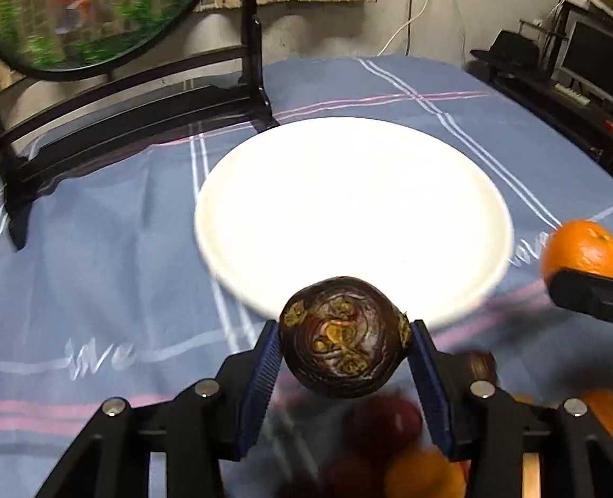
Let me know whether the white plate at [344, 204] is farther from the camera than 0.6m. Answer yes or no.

No

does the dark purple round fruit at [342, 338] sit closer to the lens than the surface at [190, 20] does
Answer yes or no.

Yes

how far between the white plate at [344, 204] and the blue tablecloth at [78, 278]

0.246m

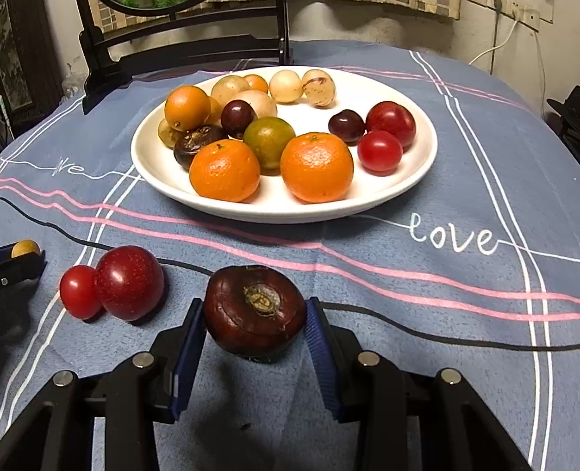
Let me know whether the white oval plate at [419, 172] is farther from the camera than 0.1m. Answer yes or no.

Yes

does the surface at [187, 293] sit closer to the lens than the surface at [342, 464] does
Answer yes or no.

No

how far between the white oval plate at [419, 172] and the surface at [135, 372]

0.173m

